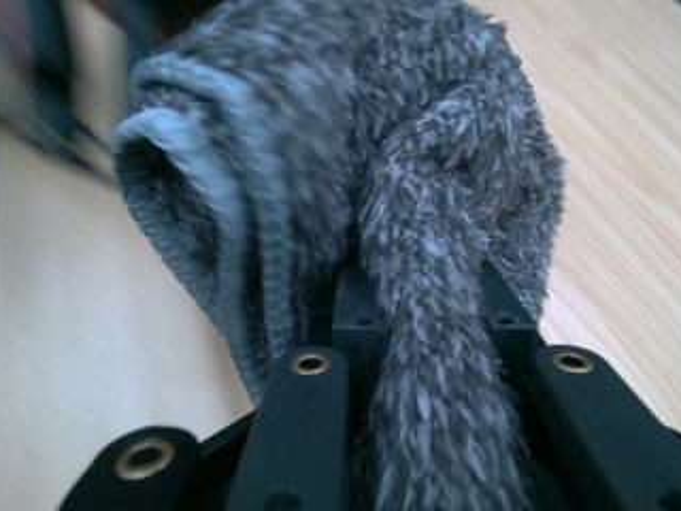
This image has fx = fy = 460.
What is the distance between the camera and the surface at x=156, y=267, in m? 0.213 m
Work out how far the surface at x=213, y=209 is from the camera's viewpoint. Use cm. 8.5 cm
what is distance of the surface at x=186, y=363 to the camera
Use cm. 18.9 cm
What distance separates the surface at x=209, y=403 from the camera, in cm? 18.1 cm
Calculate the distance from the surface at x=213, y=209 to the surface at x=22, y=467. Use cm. 14.0 cm
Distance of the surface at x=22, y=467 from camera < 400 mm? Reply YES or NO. YES
